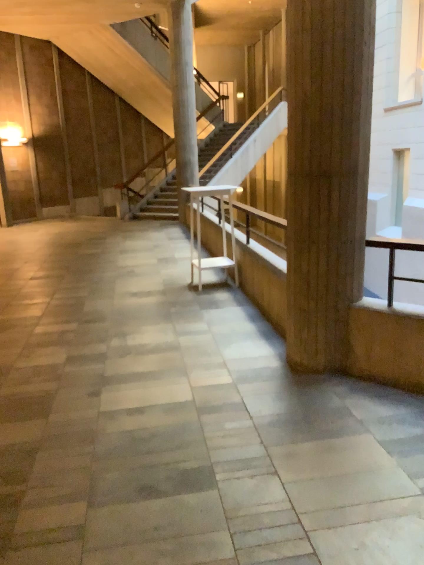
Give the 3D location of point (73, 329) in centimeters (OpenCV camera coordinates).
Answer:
(-130, 49, 445)

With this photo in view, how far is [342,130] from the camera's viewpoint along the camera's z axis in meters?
2.96

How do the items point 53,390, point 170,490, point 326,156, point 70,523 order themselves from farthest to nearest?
point 53,390 > point 326,156 > point 170,490 > point 70,523

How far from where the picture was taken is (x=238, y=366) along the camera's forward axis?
354 cm

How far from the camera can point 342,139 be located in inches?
117

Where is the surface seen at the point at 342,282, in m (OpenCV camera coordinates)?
(0.88, 0.04, 3.19)

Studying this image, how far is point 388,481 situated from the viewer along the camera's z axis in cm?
224

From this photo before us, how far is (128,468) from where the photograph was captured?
2396mm

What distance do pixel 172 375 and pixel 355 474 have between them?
1517mm

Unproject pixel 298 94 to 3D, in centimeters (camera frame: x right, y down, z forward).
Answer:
(55, -116, 302)

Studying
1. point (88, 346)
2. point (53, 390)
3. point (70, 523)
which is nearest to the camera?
point (70, 523)

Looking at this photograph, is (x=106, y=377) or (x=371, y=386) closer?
(x=371, y=386)

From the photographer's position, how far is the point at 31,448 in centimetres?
260

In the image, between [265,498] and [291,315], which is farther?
[291,315]

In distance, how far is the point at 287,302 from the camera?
11.4 ft

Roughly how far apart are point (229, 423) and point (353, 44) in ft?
7.75

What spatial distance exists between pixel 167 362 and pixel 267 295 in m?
1.19

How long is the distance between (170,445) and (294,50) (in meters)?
2.47

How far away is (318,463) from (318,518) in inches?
15.1

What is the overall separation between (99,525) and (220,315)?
2.81m

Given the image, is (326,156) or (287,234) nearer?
(326,156)

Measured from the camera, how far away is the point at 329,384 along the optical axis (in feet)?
10.6

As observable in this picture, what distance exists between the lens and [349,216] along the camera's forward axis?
10.2 feet
